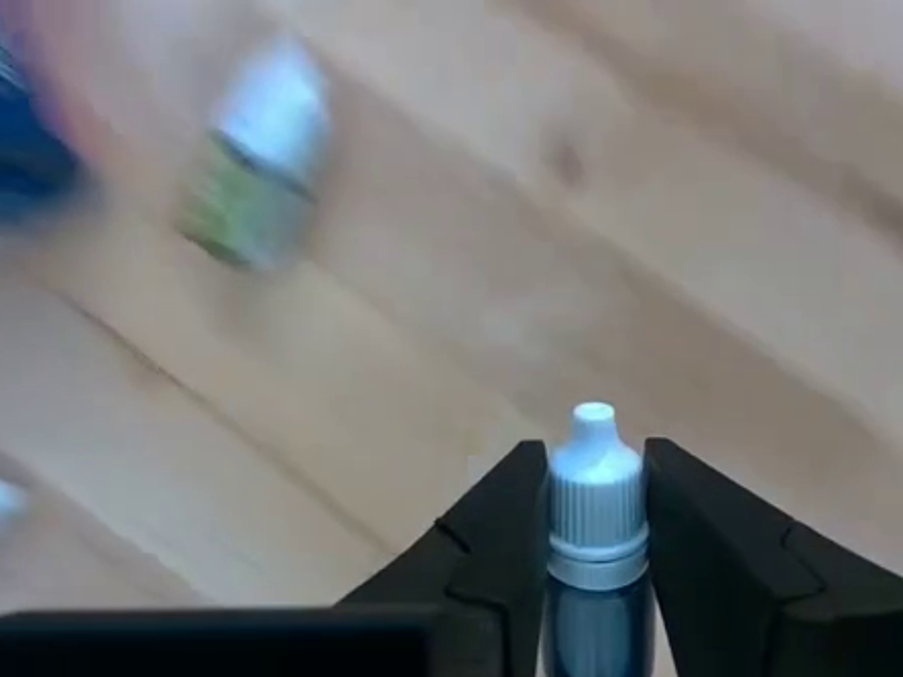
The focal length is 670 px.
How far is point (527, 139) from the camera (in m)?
0.151
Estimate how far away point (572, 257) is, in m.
0.153
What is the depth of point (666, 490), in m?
0.089
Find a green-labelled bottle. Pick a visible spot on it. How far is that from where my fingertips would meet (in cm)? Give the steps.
Where the fingertips would meet: at (611, 475), depth ≈ 10.9 cm
Green-labelled bottle: at (249, 181), depth ≈ 14.2 cm
Ahead = object depth - fingertip depth = 14.2 - 10.9 = 3.3 cm
Right of the fingertips ≈ -7.5 cm
Down from the fingertips ≈ -5.7 cm
Total distance = √(ahead² + right² + down²) = √(3.3² + (-7.5)² + (-5.7)²) = 10.0 cm
